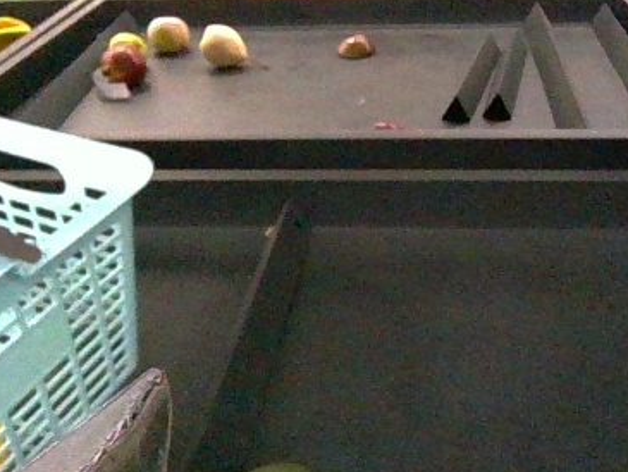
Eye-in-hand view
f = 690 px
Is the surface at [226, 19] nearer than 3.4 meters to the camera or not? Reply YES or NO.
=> YES
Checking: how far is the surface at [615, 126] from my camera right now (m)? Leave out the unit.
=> 1.03
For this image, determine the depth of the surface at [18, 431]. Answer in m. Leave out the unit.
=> 0.47
